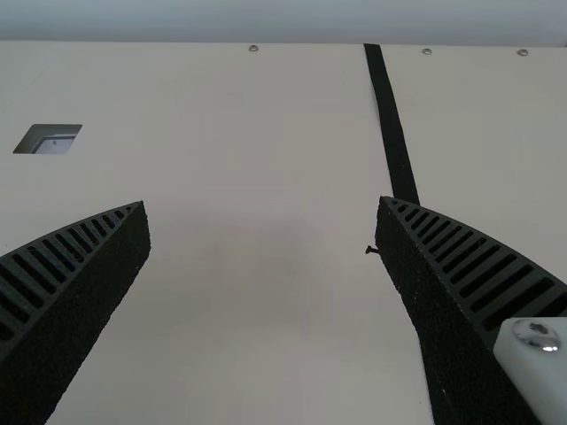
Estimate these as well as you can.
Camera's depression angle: 53°
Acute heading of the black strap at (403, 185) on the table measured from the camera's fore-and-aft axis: 3°
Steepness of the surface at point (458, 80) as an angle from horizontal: 0°
